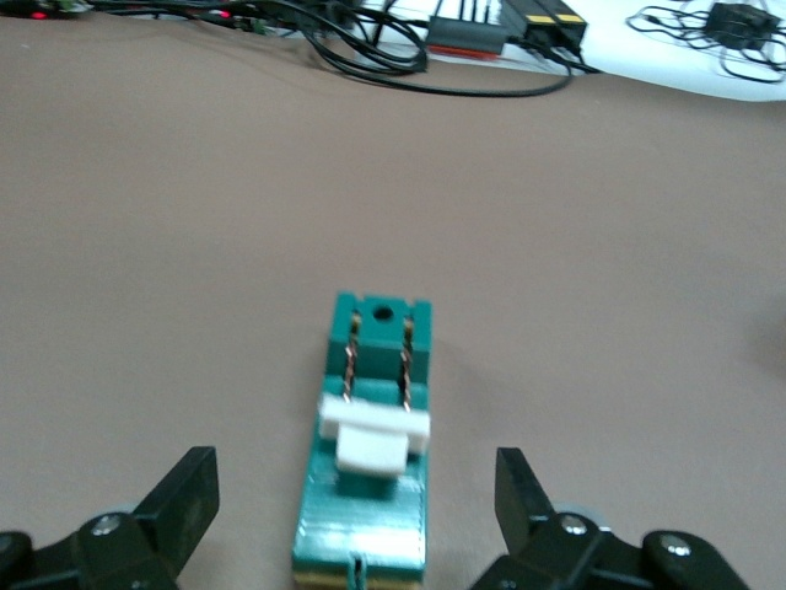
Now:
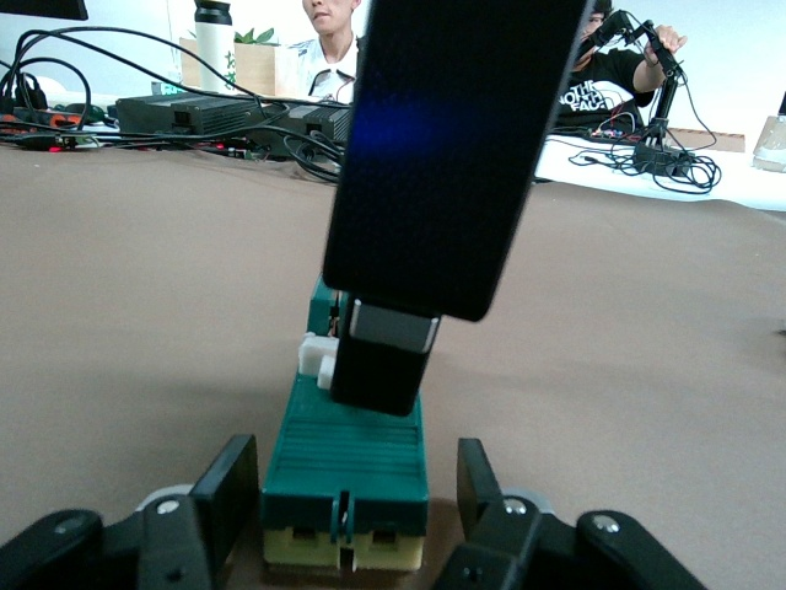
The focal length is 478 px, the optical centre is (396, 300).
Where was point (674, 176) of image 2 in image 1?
[748, 50]
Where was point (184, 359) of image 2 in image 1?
[212, 350]
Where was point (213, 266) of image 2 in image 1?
[229, 216]
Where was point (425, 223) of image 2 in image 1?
moved
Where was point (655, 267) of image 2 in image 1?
[689, 216]
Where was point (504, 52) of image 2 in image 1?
moved
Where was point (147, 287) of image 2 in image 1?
[167, 248]
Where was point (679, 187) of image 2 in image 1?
[749, 71]
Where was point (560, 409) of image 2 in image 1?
[557, 419]
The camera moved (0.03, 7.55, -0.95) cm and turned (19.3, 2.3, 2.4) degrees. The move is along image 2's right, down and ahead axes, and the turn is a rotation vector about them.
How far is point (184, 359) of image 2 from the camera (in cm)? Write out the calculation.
In image 1: (212, 350)
Lens distortion: small
Corrected for the turn = (212, 350) rotated by (-19.3, -2.3, -2.4) degrees = (175, 538)
Shift in y = 538 − 359 = 179 px
Pixels from centre = 538 − 300 = 238 px
Depth = (focal length × move down − pixels from centre × move ahead) ÷ shift = (478 × 7.55 − 238 × (-0.95)) ÷ 179 = (3608.9 − (-226.1)) ÷ 179 = 3835 ÷ 179 = 21.4 cm
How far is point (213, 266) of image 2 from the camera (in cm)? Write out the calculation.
In image 1: (229, 216)
Lens distortion: small
Corrected for the turn = (229, 216) rotated by (-19.3, -2.3, -2.4) degrees = (207, 386)
Shift in y = 386 − 266 = 120 px
Pixels from centre = 386 − 300 = 86 px
Depth = (focal length × move down − pixels from centre × move ahead) ÷ shift = (478 × 7.55 − 86 × (-0.95)) ÷ 120 = (3608.9 − (-81.7)) ÷ 120 = 3690.6 ÷ 120 = 30.8 cm
